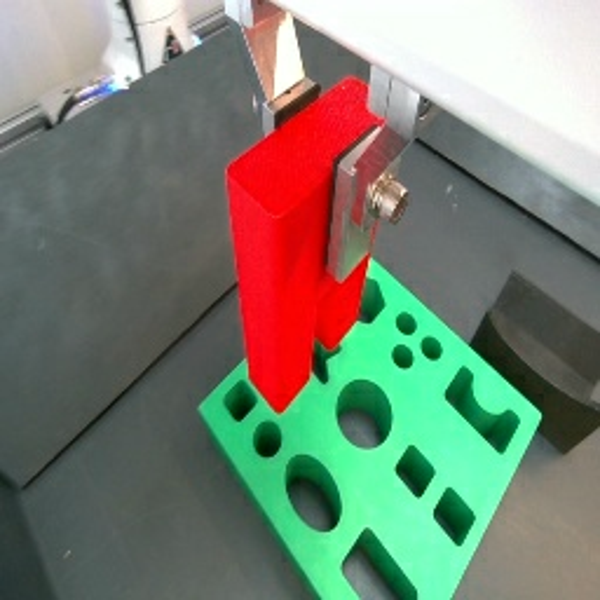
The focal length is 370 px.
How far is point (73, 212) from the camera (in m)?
0.535
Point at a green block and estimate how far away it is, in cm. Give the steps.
Position in the image: (406, 514)
Edge pixels: (283, 543), (472, 354)
Size in the image = sqrt((472 - 283)**2 + (543 - 354)**2) = 267 px
Actual size ~ 22.8 cm
Depth = focal length * actual size / size in the image = 370 * 22.8 / 267 = 31.6 cm
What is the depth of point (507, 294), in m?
0.435
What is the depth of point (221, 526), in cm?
34.3
